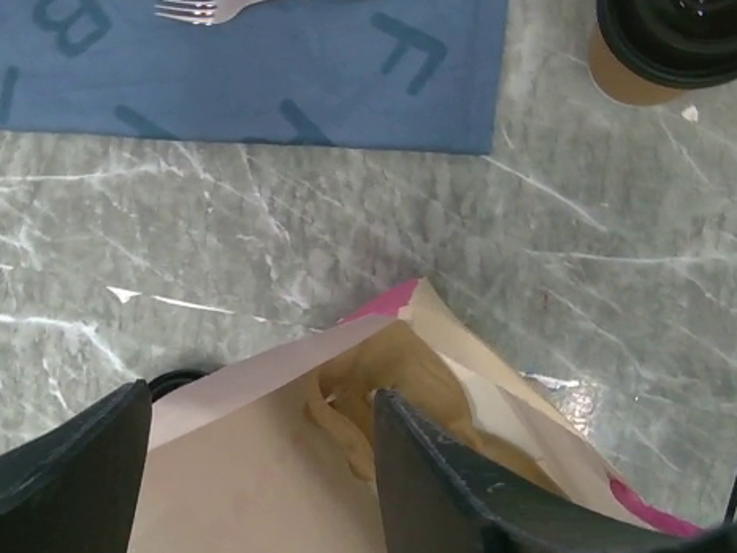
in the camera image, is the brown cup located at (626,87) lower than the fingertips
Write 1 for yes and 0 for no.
0.

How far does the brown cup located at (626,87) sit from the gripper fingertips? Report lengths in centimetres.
Around 30.9cm.

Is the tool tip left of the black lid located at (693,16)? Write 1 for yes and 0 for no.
1

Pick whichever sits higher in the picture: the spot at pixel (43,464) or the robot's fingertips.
The robot's fingertips.

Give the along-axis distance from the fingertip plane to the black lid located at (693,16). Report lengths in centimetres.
Around 20.2cm.

